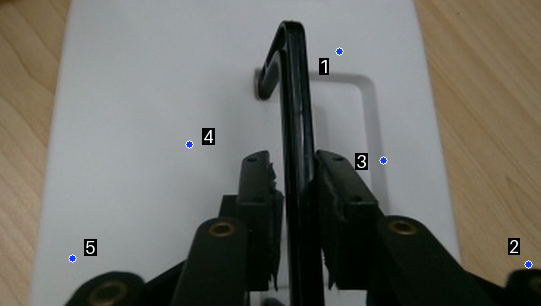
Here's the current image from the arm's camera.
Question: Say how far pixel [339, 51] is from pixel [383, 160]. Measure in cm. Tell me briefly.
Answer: About 5.8 cm.

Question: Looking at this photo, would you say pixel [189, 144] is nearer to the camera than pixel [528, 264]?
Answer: Yep

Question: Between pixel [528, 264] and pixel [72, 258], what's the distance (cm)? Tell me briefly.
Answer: Roughly 23.2 cm in a straight line.

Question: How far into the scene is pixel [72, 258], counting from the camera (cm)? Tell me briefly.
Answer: 11.7 cm, roughly.

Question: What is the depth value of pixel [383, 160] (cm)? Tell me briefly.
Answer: Roughly 15.0 cm.

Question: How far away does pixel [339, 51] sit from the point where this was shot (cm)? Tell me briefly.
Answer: 16.0 cm.

